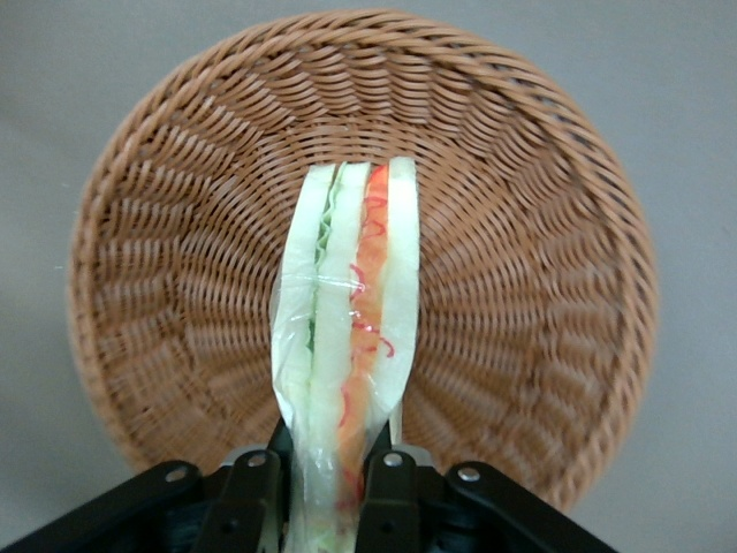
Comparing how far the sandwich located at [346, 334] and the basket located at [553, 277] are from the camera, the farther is the basket.
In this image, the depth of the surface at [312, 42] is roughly 0.197 m.
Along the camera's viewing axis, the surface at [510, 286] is 0.253 m out.
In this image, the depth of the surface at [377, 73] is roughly 0.212 m.
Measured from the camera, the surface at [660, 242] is 0.257 m away.
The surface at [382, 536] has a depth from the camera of 0.083 m.
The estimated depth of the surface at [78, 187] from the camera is 0.276 m.
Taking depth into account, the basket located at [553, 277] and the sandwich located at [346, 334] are 0.149 m apart.
